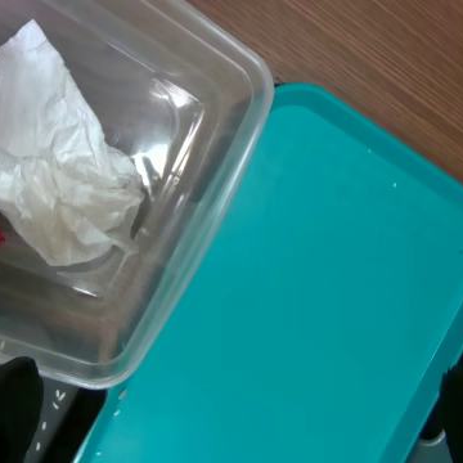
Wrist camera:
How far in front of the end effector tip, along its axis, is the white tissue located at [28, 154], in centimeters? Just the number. 16.0
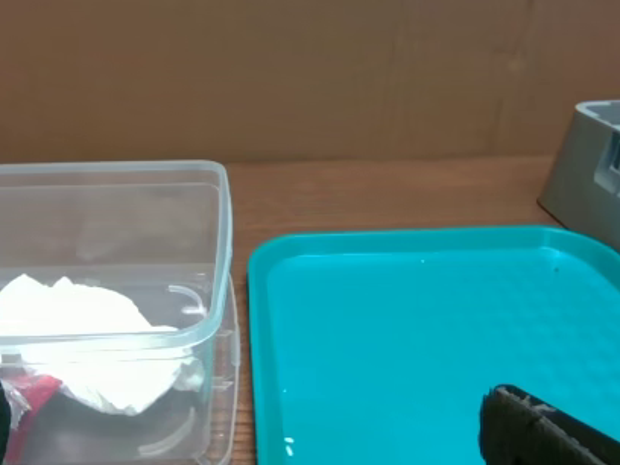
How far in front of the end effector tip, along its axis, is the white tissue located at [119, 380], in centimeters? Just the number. 9.4
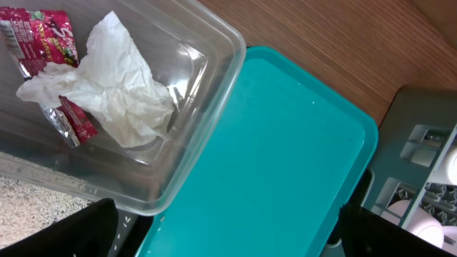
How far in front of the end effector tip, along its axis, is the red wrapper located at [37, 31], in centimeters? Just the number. 16.6
